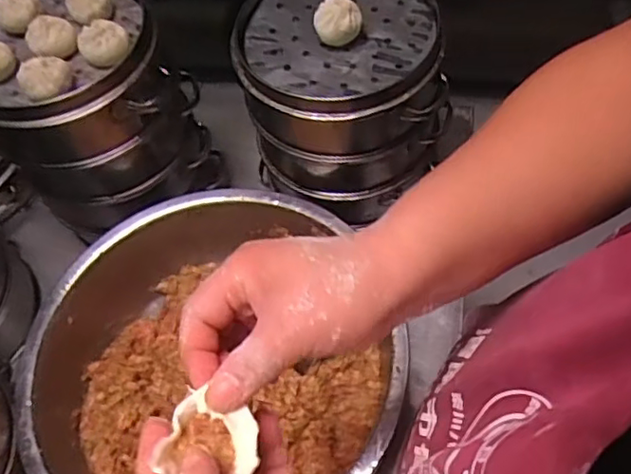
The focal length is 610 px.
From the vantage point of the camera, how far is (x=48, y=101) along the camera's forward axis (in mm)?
557

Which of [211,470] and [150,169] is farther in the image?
[150,169]

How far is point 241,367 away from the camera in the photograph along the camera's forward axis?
0.297 m

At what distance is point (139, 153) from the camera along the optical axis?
2.208ft

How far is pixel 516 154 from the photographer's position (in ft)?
1.078

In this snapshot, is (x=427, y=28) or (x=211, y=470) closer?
(x=211, y=470)

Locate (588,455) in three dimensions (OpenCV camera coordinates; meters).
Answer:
(0.077, 0.061, 0.164)

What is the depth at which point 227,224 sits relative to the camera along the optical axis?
0.663m

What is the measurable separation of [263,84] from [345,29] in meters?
0.090

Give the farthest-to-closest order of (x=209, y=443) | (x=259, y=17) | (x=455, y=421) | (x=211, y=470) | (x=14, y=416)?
(x=259, y=17) > (x=14, y=416) > (x=455, y=421) > (x=209, y=443) > (x=211, y=470)

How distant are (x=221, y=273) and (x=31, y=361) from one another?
13.35 inches

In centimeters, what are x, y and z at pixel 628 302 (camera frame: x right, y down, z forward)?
(13.2, 2.8, 24.8)

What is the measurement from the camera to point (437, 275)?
1.034ft

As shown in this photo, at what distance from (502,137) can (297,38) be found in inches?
11.64

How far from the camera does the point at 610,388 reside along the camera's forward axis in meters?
0.189

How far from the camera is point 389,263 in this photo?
0.990 feet

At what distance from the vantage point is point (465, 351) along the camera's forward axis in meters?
0.386

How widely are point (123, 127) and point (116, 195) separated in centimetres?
10.0

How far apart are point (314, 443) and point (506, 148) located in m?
0.356

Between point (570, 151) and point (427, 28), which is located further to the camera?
point (427, 28)

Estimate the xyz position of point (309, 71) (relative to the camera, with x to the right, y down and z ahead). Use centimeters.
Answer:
(-0.5, -14.9, 55.4)

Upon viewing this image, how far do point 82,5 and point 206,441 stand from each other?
471 millimetres

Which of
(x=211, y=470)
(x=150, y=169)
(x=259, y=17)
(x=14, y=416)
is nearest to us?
(x=211, y=470)
